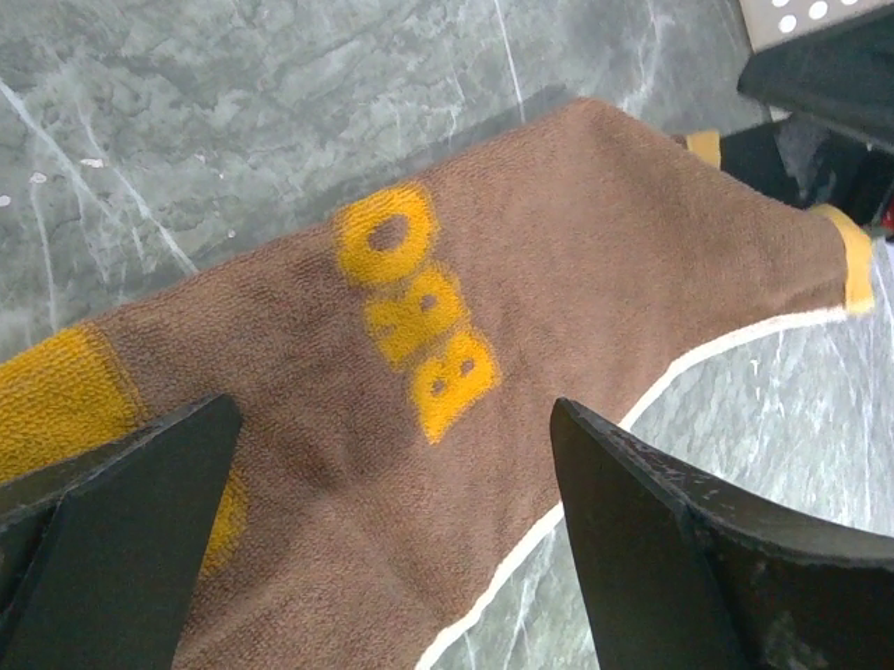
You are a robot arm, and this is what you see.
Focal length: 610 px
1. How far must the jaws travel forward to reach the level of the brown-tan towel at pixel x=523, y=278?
7.0 centimeters.
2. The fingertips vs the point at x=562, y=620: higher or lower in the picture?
Higher.
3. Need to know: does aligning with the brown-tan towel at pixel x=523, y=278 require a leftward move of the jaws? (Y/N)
N.
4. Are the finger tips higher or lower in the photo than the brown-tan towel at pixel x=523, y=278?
Lower.
